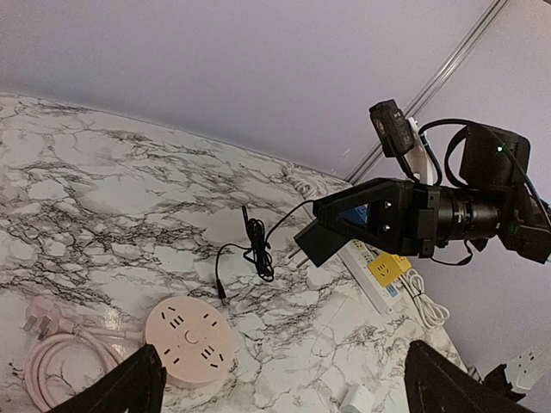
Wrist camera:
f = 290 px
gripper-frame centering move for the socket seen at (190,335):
Left 3.8 inches, down 5.6 inches
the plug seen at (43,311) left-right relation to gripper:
Left
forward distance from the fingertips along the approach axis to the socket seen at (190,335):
5.3 inches
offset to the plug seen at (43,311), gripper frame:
Left 8.7 inches, down 3.1 inches, forward 3.0 inches
